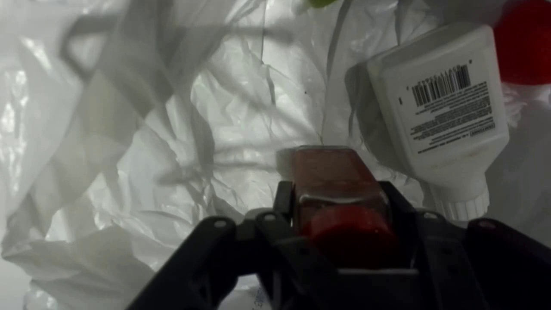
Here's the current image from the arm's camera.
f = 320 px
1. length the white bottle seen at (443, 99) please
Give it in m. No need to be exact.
0.09 metres
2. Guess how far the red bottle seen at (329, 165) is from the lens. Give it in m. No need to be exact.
0.17 metres
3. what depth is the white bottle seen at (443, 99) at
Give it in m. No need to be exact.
0.16 metres
